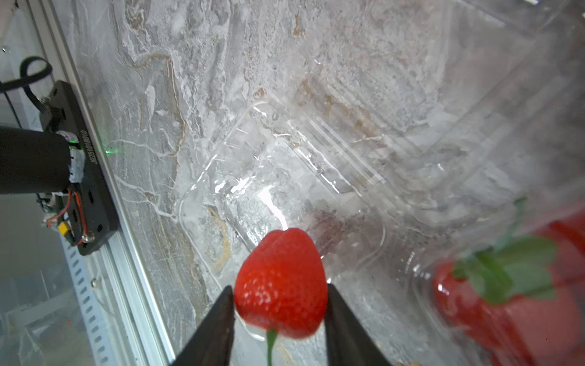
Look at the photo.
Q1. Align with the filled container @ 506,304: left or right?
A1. Right

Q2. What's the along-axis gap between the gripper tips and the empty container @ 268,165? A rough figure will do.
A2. 72mm

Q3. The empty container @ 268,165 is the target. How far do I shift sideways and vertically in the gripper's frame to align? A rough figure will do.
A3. 10mm to the left, 32mm up

